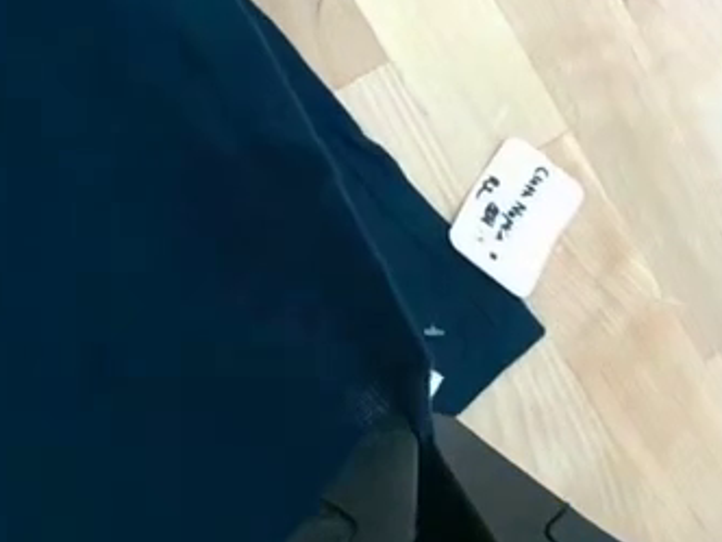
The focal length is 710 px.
Operator: will need to grip the white tag @ 520,205, how wide is it
(Unit: cm) Just the number.
Robot: 3.3
Operator: Which is the closer of the two, the cloth @ 61,273 or the white tag @ 520,205?
Robot: cloth
